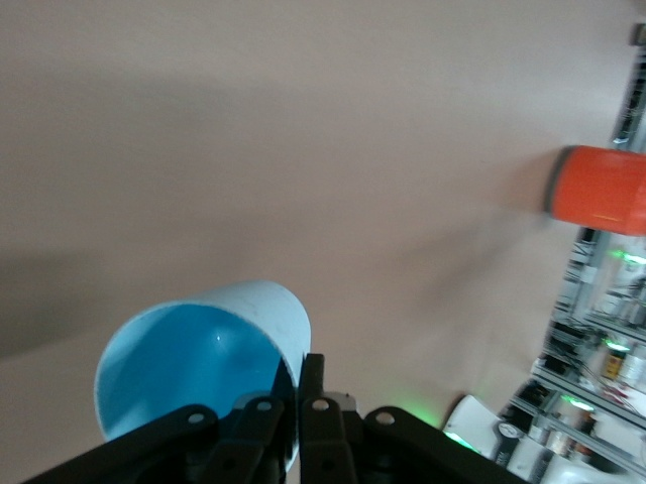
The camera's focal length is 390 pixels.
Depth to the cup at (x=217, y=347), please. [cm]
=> Somewhere near 20.4 centimetres.
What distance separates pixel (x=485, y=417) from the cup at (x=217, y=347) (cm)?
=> 77.9 centimetres
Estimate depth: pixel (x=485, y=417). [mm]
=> Estimated at 808 millimetres.
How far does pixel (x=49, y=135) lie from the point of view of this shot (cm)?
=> I'd say 22.3 centimetres.
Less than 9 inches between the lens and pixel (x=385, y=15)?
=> No.
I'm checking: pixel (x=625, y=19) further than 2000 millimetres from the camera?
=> No.
